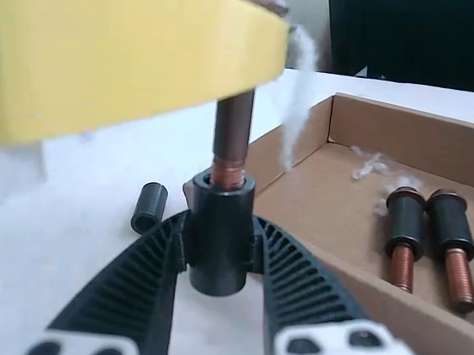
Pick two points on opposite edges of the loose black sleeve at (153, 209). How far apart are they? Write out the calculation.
Physical size: about 1.7 cm
Opposite edges: (136, 204), (163, 213)
Size in pixels = sqrt((163 - 136)^2 + (213 - 204)^2) = 28 px
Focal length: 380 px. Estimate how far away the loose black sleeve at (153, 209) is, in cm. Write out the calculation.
Distance = focal length * physical size / size in pixels = 380 * 1.7 / 28 = 23.1 cm
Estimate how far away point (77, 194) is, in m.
0.277
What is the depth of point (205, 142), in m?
0.341
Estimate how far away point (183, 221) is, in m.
0.120
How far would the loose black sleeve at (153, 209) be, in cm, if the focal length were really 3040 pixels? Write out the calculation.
Distance = focal length * physical size / size in pixels = 3040 * 1.7 / 28 = 184.6 cm
